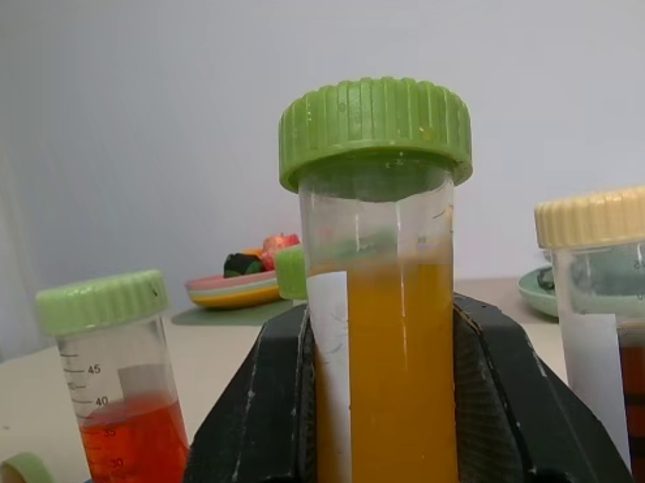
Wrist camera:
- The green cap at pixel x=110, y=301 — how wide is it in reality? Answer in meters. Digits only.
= 0.013
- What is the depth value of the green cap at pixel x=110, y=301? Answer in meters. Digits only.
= 0.134
